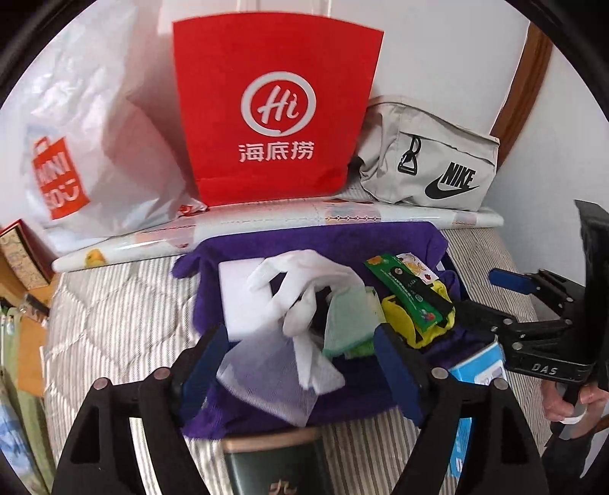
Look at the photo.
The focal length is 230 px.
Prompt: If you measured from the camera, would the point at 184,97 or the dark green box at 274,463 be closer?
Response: The dark green box at 274,463 is closer to the camera.

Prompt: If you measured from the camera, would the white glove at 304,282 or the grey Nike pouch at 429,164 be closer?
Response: The white glove is closer to the camera.

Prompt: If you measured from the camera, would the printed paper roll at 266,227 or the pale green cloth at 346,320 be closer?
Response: The pale green cloth is closer to the camera.

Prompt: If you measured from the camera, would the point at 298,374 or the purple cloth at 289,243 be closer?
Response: The point at 298,374 is closer to the camera.

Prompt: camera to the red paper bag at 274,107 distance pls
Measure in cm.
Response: 22.0 centimeters, roughly.

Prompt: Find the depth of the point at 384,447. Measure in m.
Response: 0.185 meters from the camera.

